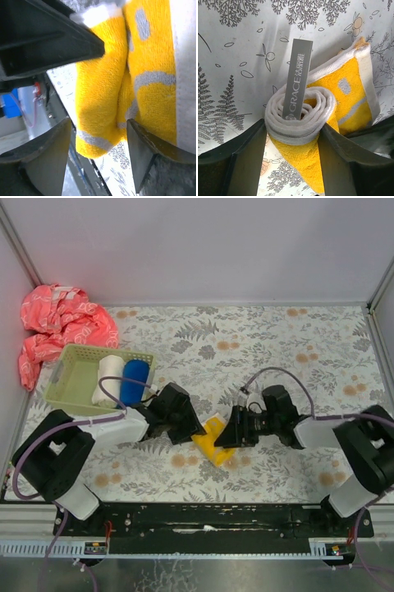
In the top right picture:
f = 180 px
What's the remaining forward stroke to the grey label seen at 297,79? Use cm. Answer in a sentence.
Depth-wise, along the approach, the grey label seen at 297,79 lies in front of the fingers by 0.6 centimeters.
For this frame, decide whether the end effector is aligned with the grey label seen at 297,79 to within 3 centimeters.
No
